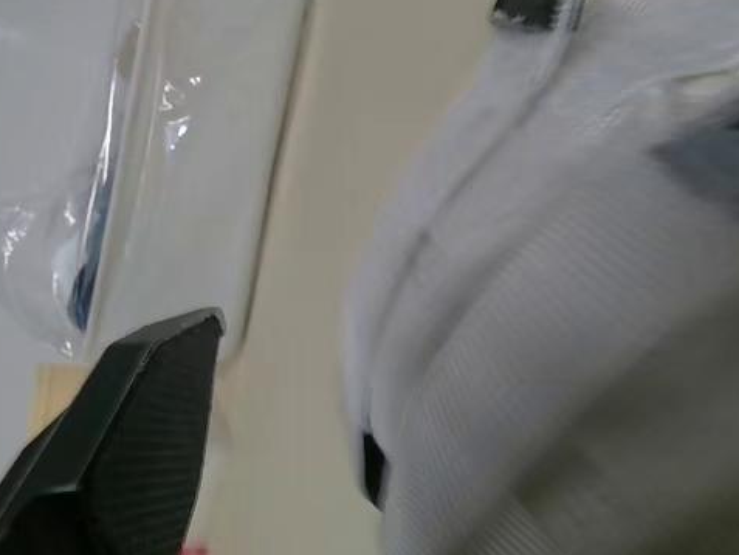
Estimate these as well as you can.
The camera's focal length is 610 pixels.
(1) Estimate the distance from the camera to point (98,498). (Unit: m)
Solution: 0.063
(2) Relative to the camera, is point (152,211) nearer than point (711,501)? Answer yes or no.
Solution: No.
(3) Can you estimate how far point (98,498) is from point (711,501)? (Unit: m)
Solution: 0.079
(4) Compute the depth of point (180,179) in camera coordinates. (Unit: m)
Solution: 0.350
(5) If you measured from the camera, would point (154,50) or point (140,338) be closer?
Solution: point (140,338)
(6) Camera distance of point (714,487)? (Unit: m)
Solution: 0.083
(7) Any idea how far point (154,50) is from point (180,179)? (Unit: m)
Solution: 0.072
